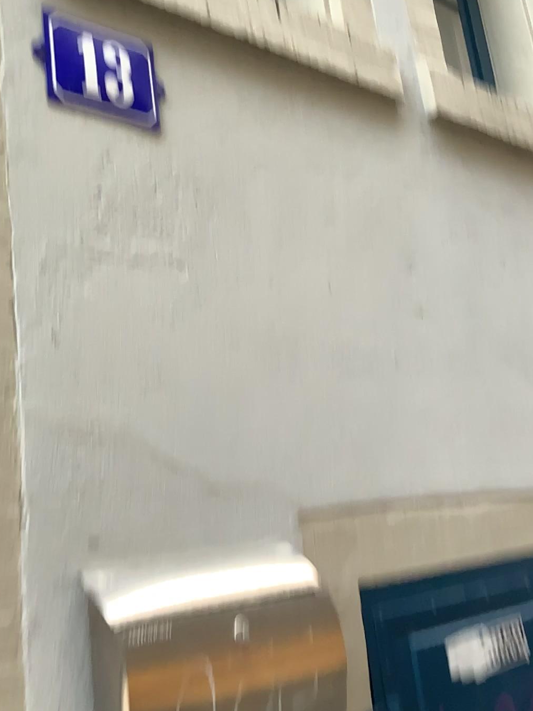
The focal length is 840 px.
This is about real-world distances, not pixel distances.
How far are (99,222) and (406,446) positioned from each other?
2.44 feet

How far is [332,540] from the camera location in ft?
4.73

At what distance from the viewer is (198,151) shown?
1.45 meters

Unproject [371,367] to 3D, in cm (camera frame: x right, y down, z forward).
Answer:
(20, 2, 162)

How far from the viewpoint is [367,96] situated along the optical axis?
182 cm

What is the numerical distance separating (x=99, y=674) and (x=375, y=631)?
0.55 meters

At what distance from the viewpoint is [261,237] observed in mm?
1505

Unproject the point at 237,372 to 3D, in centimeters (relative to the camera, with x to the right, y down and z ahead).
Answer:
(-5, 3, 139)

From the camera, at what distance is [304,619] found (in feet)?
4.02

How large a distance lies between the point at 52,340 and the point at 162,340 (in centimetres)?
19

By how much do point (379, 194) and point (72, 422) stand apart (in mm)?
908

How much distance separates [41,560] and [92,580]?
72 millimetres

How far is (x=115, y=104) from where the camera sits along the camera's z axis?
1.34 meters

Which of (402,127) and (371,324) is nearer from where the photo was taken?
(371,324)

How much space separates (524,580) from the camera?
1.80m

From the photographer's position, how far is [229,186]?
1479 millimetres

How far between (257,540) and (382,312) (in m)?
0.58

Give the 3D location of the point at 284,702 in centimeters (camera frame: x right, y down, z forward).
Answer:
(2, 47, 116)

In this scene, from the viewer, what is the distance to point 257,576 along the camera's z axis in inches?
48.2
